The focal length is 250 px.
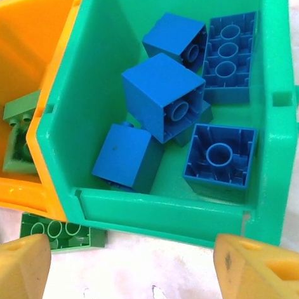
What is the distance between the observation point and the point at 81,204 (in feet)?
0.476

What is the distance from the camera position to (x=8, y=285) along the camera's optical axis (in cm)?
6.1

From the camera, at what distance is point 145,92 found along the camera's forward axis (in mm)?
138

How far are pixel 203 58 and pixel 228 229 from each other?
4.63 inches

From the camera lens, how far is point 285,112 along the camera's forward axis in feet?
0.304

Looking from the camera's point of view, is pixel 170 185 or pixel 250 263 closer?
pixel 250 263

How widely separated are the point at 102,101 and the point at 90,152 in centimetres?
3.9

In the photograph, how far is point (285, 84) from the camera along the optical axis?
0.317 ft

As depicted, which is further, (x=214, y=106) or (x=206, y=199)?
(x=214, y=106)

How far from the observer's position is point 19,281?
67 mm

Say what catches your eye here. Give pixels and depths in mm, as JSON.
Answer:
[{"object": "bins", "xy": [70, 210], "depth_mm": 149}, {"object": "green bin", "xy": [175, 209], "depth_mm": 125}]

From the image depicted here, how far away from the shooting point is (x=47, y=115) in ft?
0.433

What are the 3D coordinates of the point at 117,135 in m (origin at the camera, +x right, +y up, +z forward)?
(-0.022, 0.009, 0.168)

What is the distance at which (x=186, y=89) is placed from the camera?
13.6 centimetres

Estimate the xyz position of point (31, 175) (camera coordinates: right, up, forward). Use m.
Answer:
(-0.101, -0.022, 0.207)

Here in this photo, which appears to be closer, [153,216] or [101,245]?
[153,216]

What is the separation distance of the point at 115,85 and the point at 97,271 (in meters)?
0.136

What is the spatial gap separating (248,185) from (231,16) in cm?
13.1
